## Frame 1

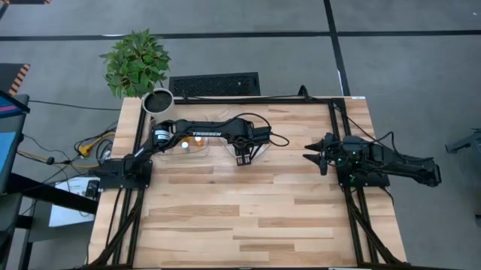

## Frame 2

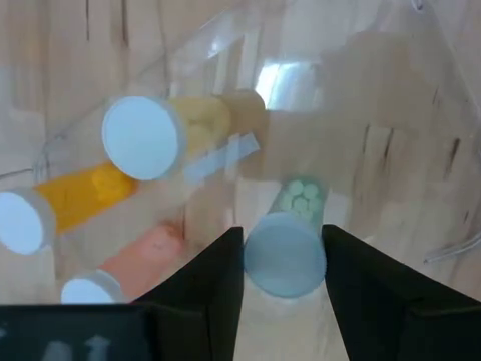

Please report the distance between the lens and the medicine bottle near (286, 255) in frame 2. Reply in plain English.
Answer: Its depth is about 0.098 m.
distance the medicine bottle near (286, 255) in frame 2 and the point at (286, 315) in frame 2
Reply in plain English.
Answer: 0.097 m
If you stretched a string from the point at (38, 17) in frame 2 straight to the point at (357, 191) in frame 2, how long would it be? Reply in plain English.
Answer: I get 0.187 m.
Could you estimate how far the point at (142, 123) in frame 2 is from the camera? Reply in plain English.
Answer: It's about 0.100 m away.
